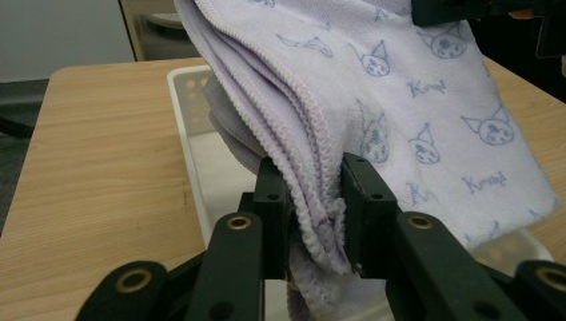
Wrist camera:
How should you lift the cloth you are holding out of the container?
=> Keep a firm grip on the gathered layers and raise it slowly so it doesn't snag on the rim.
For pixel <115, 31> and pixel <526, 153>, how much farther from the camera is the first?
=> 102.1 centimetres
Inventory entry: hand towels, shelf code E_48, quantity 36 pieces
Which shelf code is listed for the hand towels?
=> The shelf code listed for the hand towels is E_48.
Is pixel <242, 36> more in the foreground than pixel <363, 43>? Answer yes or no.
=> yes
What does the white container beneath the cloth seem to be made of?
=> It seems to be made of plastic.
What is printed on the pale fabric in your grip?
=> Blue cartoon faces and lettering
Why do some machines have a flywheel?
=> A flywheel stores rotational energy and helps keep the machine's speed steady.
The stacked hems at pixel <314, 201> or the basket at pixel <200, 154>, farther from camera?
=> the basket
